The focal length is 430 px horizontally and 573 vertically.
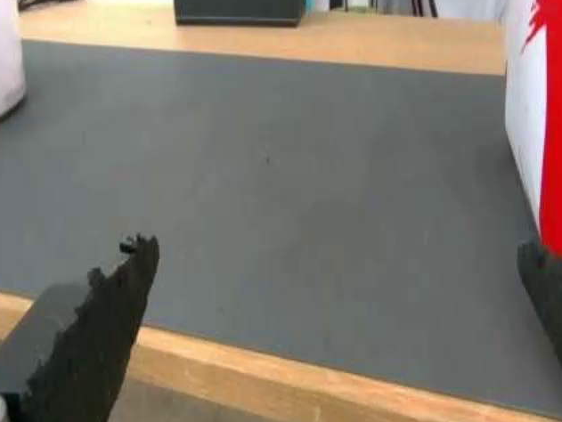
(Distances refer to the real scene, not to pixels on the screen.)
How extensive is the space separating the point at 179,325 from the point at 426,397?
13.2 centimetres

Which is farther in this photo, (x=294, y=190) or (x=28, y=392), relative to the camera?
(x=294, y=190)

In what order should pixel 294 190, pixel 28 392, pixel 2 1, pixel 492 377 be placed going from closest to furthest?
pixel 28 392, pixel 492 377, pixel 294 190, pixel 2 1

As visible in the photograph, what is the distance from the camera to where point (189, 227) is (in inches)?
12.22

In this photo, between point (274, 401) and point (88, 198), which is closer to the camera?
point (274, 401)

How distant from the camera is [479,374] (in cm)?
20.0

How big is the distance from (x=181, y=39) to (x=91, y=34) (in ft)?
0.492

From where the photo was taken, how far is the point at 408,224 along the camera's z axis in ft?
0.979

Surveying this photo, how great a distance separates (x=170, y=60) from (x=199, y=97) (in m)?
0.125

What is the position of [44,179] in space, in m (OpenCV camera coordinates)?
(-0.195, -0.019, 0.369)

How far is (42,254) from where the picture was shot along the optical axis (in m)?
0.297

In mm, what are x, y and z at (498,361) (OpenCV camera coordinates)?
(107, 55, 205)

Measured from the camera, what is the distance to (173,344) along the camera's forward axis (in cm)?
22.9

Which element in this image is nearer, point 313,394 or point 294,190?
point 313,394

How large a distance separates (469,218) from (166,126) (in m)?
0.286

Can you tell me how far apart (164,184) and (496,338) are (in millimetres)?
256

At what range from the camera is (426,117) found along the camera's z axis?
1.406 feet

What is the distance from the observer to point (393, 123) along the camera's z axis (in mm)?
425

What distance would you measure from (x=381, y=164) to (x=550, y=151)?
0.555 ft

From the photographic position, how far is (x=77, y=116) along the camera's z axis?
0.458 metres

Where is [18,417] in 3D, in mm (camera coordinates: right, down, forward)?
(-43, 26, 72)

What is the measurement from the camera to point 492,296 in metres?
0.239

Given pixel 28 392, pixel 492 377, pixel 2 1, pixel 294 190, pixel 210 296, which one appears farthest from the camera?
pixel 2 1
